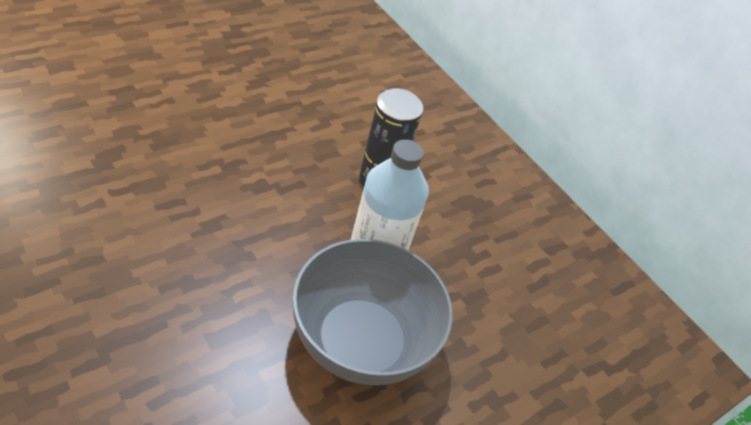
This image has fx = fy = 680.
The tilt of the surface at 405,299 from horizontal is 50 deg.
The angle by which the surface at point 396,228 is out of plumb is 0 deg.
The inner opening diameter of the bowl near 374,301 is 15.1 cm.
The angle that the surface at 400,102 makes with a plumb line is 90 deg.
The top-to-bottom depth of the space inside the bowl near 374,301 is 6.3 cm.
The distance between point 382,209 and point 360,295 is 10.6 cm.
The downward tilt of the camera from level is 47 deg.
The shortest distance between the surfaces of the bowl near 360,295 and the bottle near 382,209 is 0.5 cm.
